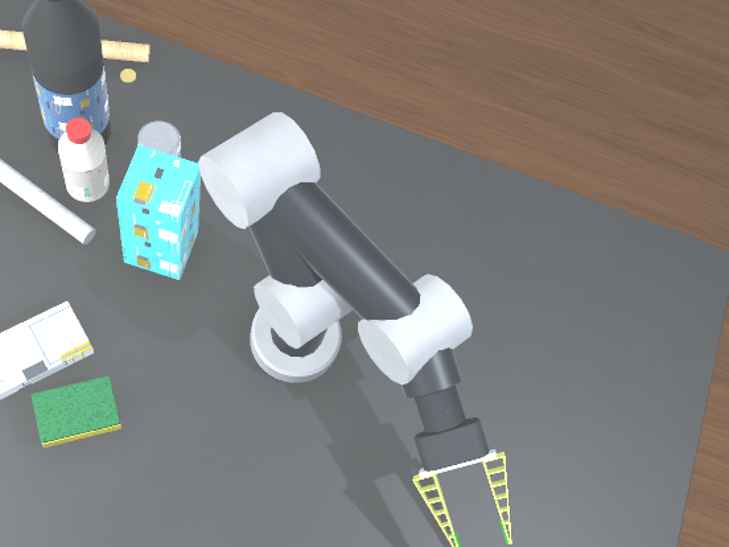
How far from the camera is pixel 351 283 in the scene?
1074 mm

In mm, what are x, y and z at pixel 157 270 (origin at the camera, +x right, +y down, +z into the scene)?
(-268, -4, 1282)

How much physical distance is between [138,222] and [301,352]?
254 millimetres

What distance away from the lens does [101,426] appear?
3.852 feet

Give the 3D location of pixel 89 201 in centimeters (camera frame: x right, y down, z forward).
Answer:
(-36.8, -9.6, 131.4)

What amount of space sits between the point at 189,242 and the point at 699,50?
5.520ft

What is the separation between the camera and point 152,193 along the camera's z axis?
113.1 cm

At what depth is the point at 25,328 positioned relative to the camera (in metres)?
1.21

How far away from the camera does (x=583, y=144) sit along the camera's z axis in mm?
2338

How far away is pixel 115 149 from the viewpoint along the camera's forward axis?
1.35 metres

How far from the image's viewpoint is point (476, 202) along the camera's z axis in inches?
55.77

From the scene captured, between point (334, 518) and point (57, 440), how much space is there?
0.35 metres

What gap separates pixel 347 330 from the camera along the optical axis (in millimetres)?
1308
